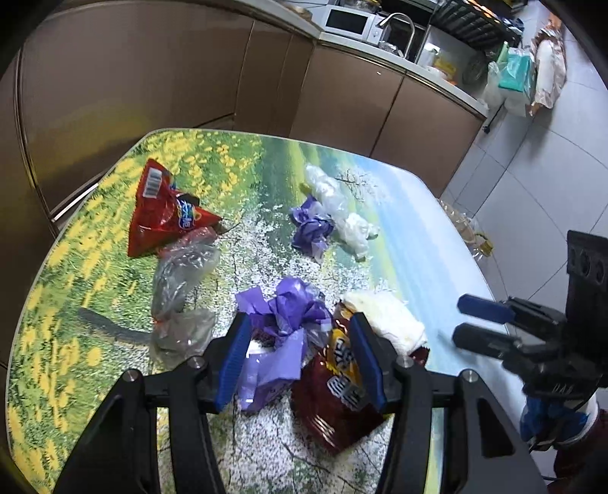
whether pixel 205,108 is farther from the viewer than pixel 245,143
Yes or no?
Yes.
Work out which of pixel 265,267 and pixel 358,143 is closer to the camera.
Pixel 265,267 is in front.
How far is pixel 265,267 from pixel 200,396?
Around 14.5 centimeters.
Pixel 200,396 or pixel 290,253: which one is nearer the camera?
Looks like pixel 200,396.
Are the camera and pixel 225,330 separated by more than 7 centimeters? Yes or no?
Yes.
